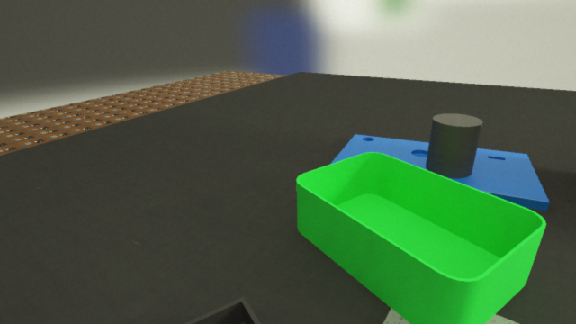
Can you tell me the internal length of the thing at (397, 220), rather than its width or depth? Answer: 5.0 inches.
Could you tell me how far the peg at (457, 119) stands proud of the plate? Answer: 1.9 inches.
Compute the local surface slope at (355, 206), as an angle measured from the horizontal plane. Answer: 0 degrees.
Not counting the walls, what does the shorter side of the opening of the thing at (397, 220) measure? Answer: 3.3 inches.
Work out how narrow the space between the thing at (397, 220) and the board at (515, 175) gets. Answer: 1.1 inches.
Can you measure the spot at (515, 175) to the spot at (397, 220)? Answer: 5.4 inches.
